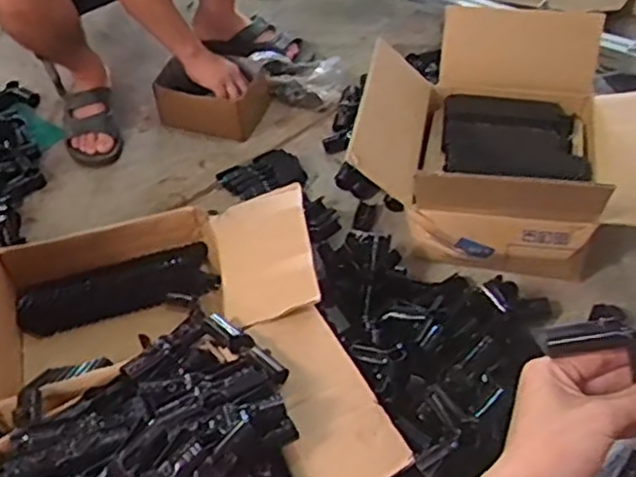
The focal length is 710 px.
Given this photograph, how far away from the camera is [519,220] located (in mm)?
1050

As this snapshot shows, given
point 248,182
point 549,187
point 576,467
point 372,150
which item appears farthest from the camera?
point 248,182

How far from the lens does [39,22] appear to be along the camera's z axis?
1.102 m

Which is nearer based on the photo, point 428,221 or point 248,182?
point 428,221

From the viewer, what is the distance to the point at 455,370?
875mm

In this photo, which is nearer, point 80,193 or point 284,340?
point 284,340

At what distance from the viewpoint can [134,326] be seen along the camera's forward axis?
3.623 feet

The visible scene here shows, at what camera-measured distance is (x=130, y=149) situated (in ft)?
4.747

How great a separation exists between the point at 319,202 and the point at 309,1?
2.179 ft

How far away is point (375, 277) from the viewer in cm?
106.9

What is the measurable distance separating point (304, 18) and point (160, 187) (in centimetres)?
62.2

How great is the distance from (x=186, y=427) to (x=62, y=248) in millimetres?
468

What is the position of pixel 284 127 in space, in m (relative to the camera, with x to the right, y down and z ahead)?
(-0.066, -0.222, 1.402)

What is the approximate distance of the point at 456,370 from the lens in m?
0.875

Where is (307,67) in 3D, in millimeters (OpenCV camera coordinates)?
(-22, -357, 1470)

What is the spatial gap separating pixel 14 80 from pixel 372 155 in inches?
35.92

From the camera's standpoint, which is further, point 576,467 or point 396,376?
point 396,376

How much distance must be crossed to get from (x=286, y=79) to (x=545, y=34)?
0.507m

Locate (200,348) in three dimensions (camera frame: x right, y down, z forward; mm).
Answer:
(-152, 141, 915)

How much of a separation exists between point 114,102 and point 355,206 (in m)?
0.591

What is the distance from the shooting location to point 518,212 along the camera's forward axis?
103.3 cm

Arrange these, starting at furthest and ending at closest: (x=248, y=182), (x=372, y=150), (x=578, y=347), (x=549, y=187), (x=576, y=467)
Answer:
(x=248, y=182) → (x=372, y=150) → (x=549, y=187) → (x=578, y=347) → (x=576, y=467)

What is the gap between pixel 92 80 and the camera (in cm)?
139.6
